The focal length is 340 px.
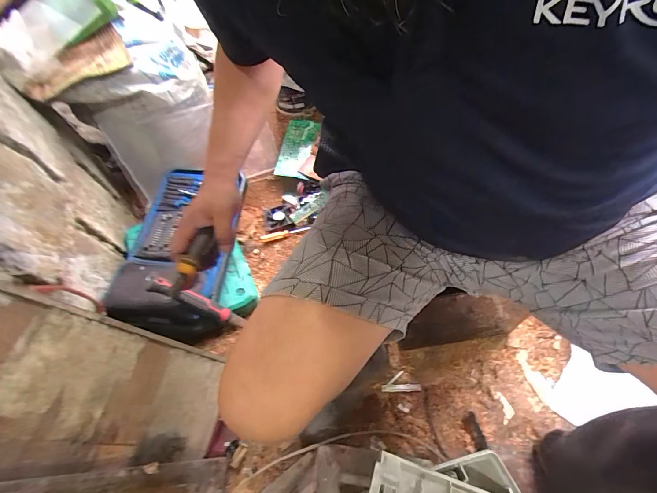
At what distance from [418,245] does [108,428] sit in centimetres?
52.5

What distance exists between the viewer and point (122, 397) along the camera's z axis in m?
0.523

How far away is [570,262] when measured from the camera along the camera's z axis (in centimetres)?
37.3

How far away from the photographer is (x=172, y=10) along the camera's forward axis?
1.545 metres

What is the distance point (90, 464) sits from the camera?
1.594 feet

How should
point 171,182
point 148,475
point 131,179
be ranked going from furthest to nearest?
point 131,179
point 171,182
point 148,475

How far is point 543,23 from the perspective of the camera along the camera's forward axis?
0.488ft

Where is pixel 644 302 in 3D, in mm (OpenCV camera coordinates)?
(309, 54, 329)

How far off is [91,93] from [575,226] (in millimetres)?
978

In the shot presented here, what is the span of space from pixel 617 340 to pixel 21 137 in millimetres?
996

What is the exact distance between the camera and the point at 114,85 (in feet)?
2.630

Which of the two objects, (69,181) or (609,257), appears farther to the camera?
(69,181)

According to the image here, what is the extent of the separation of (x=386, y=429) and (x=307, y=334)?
0.480m

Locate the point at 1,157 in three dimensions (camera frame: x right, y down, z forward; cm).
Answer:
(-56.0, -15.3, 57.8)

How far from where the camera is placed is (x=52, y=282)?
0.613m

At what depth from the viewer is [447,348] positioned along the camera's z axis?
761 mm

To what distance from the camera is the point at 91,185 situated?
865 millimetres

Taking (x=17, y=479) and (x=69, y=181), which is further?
(x=69, y=181)

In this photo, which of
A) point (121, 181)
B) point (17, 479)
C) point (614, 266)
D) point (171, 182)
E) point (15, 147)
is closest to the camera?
point (614, 266)

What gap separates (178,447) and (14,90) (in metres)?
0.800

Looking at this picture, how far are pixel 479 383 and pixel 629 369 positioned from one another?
0.398 meters

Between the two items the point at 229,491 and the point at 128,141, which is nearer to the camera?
the point at 229,491

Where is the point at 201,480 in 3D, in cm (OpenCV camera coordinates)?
(-23.3, 42.7, 61.6)
